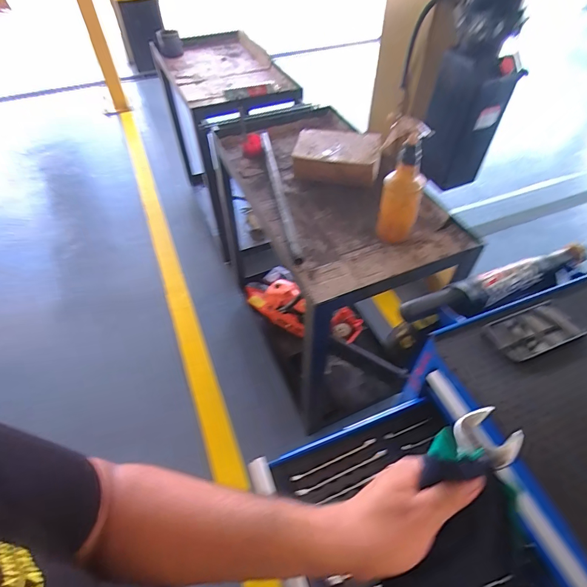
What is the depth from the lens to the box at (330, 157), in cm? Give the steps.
Opposite edges: (291, 153), (380, 160)
True size across the line of sight ≈ 27.0 cm
Size in pixels = √((380 - 291)² + (160 - 153)²) = 89 px
Focal length ≈ 370 px
Depth = focal length · true size / size in pixels = 370 · 27.0 / 89 = 112.2 cm
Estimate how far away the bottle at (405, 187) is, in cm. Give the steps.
Opposite edges: (410, 117), (390, 243)
True size across the line of sight ≈ 29.3 cm
Size in pixels = √((410 - 390)² + (243 - 117)²) = 128 px
Depth = focal length · true size / size in pixels = 370 · 29.3 / 128 = 84.7 cm
